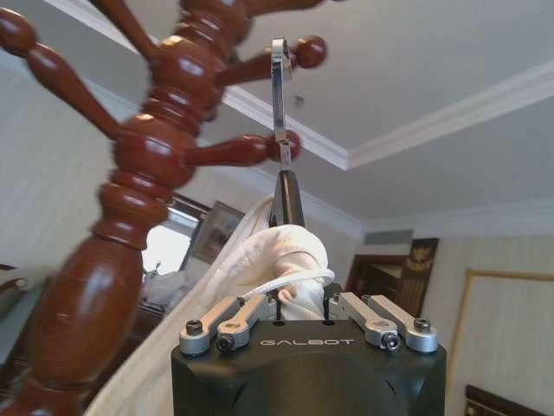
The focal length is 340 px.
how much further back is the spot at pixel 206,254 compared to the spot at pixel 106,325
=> roughly 3.03 m
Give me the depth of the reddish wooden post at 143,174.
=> roughly 0.32 m
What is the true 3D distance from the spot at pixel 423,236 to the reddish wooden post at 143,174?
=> roughly 3.24 m
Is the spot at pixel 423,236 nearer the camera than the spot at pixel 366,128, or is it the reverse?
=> the spot at pixel 366,128
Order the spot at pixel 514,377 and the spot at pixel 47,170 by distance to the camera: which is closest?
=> the spot at pixel 514,377
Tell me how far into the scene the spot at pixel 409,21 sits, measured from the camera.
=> roughly 1.52 m
